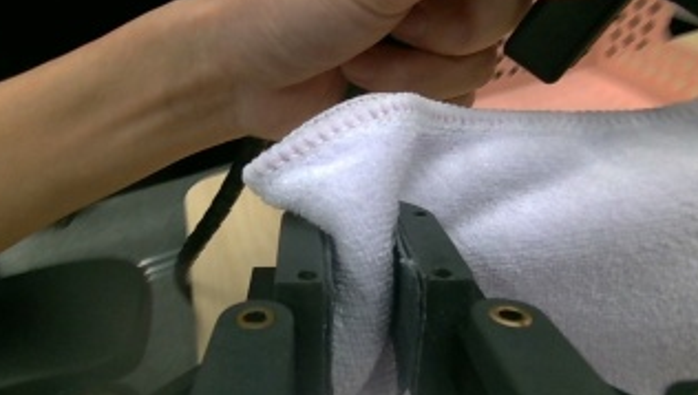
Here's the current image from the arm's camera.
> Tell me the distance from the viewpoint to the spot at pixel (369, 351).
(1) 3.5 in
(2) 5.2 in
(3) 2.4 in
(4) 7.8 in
1
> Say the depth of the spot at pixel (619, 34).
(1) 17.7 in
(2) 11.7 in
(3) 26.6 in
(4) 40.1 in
1
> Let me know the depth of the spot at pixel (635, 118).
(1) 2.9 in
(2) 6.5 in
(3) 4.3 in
2
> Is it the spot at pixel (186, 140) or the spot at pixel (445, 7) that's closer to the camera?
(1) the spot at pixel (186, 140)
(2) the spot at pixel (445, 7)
2
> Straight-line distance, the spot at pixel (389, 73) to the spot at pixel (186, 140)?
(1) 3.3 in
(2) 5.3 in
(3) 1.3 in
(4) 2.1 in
1
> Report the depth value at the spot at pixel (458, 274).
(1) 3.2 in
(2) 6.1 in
1
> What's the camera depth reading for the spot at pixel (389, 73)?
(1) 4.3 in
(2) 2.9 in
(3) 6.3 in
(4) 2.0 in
3
